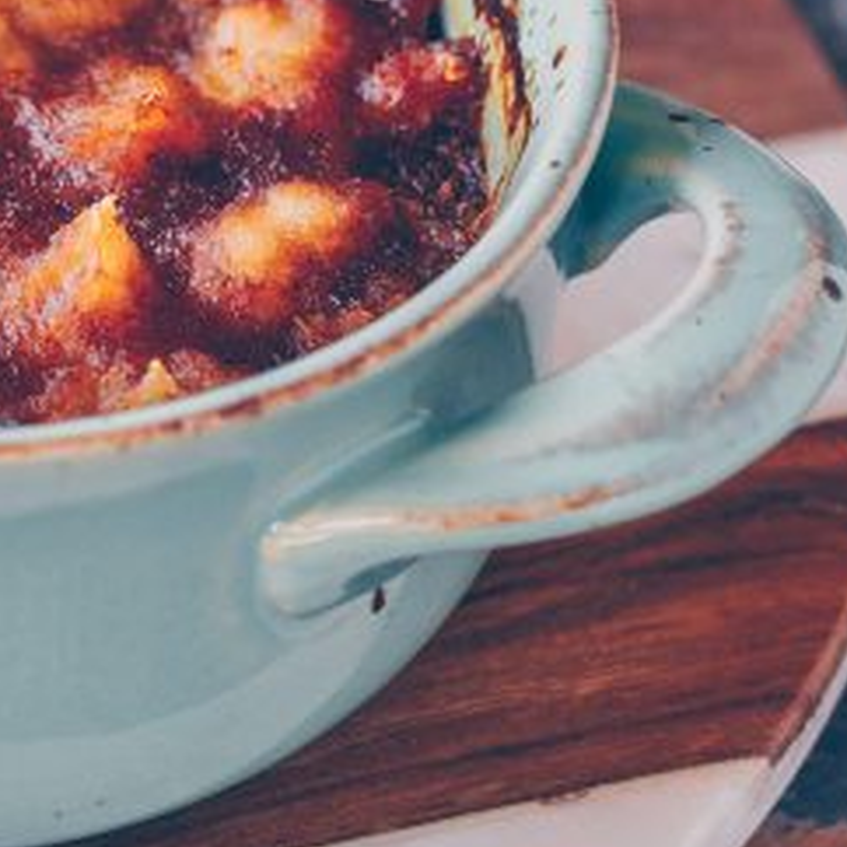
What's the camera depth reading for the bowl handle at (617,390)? 46.4cm
